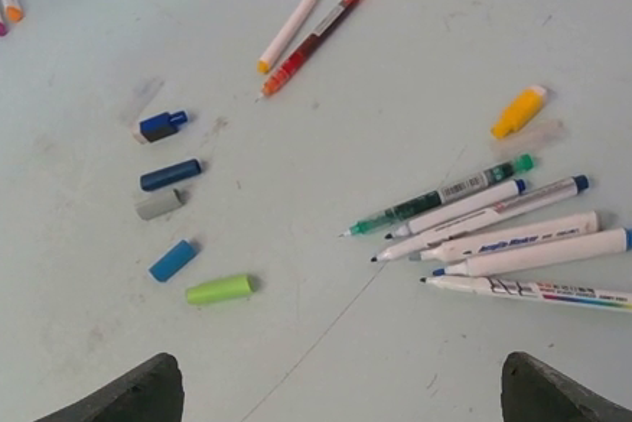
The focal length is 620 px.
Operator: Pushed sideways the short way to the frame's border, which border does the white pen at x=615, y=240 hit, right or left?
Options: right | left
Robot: right
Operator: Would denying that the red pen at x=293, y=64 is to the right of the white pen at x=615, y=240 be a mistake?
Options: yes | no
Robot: no
